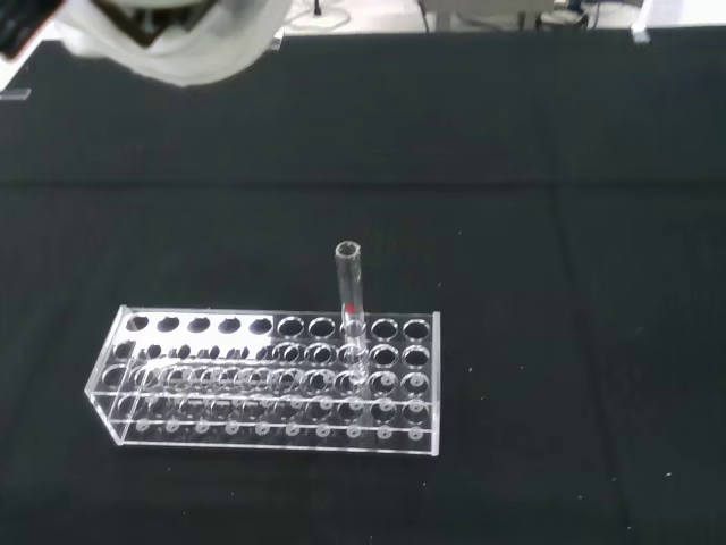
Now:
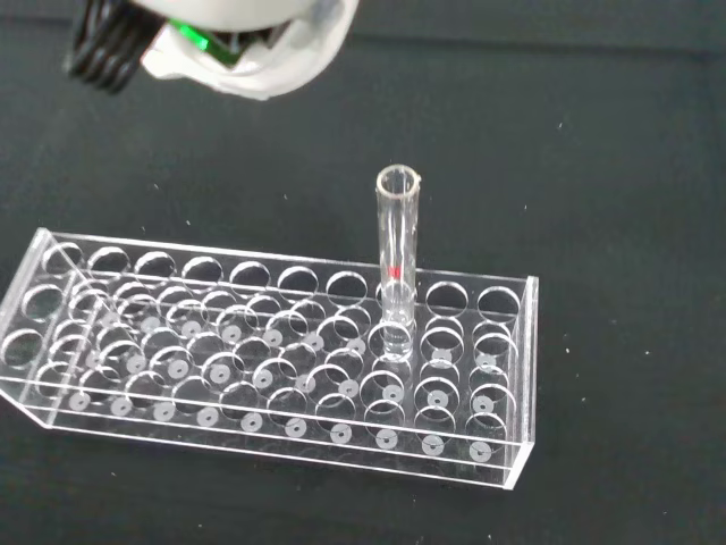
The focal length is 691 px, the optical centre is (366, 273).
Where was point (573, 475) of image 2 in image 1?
[476, 444]
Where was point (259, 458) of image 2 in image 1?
[267, 450]
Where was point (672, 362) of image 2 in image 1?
[538, 372]
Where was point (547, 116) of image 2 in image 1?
[451, 226]
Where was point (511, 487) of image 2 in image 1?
[436, 454]
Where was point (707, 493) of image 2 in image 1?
[563, 448]
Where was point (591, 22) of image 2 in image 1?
[478, 166]
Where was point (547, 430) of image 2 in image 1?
[455, 420]
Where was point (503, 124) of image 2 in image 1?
[422, 233]
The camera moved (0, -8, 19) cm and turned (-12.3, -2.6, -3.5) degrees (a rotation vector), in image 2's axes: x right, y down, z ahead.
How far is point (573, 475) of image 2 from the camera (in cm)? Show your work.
Match in image 1: (476, 444)
Lens distortion: small
With the camera's turn undone = (476, 444) rotated by (12.3, 2.6, 3.5) degrees = (499, 300)
Shift in y = 300 − 475 = -175 px
Pixels from centre = 300 − 273 = 27 px
Depth = (focal length × move down − pixels from centre × move ahead) / shift = (691 × (-8) − 27 × 19) / (-175) = (-5528 − 513) / (-175) = -6041 / (-175) = 34.5 cm
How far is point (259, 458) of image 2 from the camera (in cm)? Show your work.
Match in image 1: (267, 450)
Lens distortion: small
With the camera's turn undone = (267, 450) rotated by (12.3, 2.6, 3.5) degrees = (296, 292)
Shift in y = 292 − 458 = -166 px
Pixels from centre = 292 − 273 = 19 px
Depth = (focal length × move down − pixels from centre × move ahead) / shift = (691 × (-8) − 19 × 19) / (-166) = (-5528 − 361) / (-166) = -5889 / (-166) = 35.5 cm
